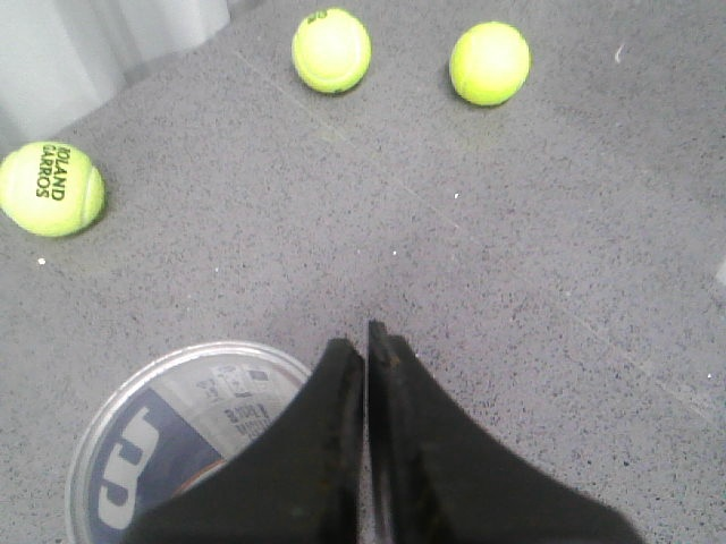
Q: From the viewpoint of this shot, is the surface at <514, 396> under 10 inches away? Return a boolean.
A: false
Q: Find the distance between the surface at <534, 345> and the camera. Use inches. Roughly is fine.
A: 15 inches
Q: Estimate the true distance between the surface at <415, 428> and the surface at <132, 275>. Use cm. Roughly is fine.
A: 39 centimetres
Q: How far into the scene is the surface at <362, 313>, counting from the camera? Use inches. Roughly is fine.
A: 16 inches
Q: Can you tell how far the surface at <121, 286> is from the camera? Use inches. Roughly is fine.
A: 17 inches
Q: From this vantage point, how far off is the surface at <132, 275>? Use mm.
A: 425 millimetres
